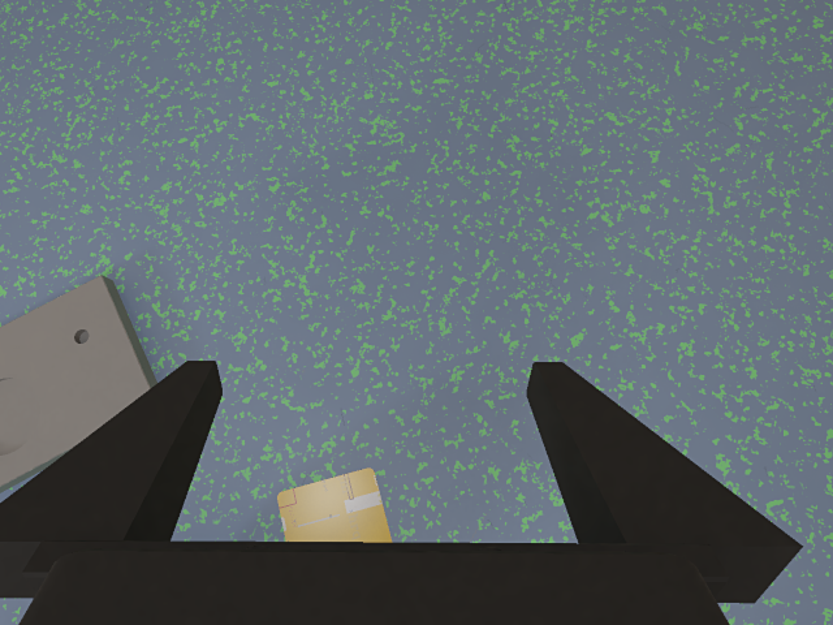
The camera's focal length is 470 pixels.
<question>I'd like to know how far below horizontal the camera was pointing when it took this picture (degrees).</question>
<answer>Roughly 77 deg.</answer>
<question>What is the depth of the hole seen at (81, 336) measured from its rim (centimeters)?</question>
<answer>Roughly 0.5 cm.</answer>
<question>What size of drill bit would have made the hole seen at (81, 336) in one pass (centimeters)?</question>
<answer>Roughly 0.8 cm.</answer>
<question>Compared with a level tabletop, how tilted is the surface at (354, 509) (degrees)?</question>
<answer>Roughly 0 deg.</answer>
